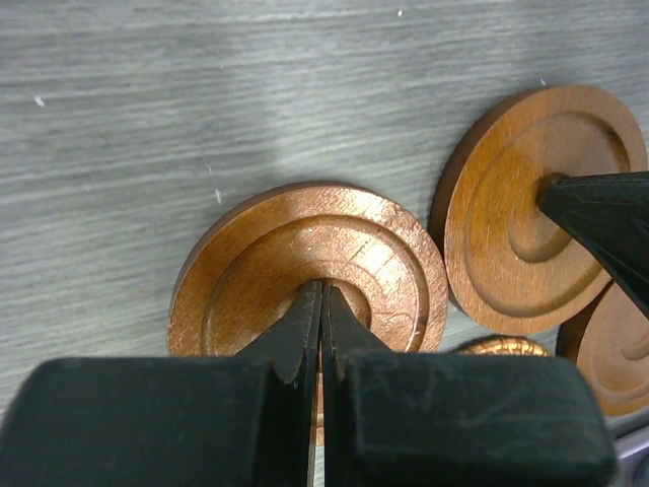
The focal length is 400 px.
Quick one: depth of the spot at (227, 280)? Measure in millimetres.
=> Around 134mm.
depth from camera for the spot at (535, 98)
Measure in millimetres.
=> Around 148mm.
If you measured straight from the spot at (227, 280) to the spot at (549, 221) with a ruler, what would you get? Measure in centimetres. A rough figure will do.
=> Around 14cm.
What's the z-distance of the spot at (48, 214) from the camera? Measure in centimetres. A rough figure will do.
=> Around 12cm.
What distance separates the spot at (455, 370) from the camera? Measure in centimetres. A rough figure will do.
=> Around 3cm.
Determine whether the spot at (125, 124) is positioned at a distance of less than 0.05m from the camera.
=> No.
